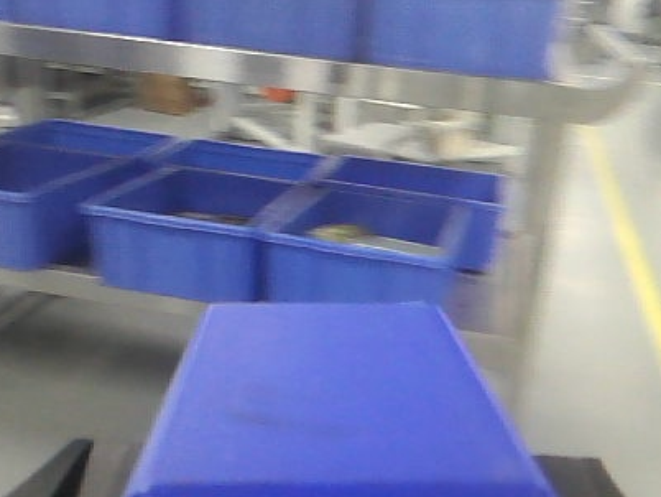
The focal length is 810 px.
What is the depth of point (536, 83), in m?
1.331
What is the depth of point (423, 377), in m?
0.107
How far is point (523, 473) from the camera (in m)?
0.085
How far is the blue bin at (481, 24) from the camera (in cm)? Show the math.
Physical span ≈ 30.9 cm
Edges: (368, 18), (556, 28)
Span in pixels = √((556 - 368)² + (28 - 18)²) = 188 px
Depth = focal length × physical span / span in pixels = 810 × 30.9 / 188 = 133.1 cm
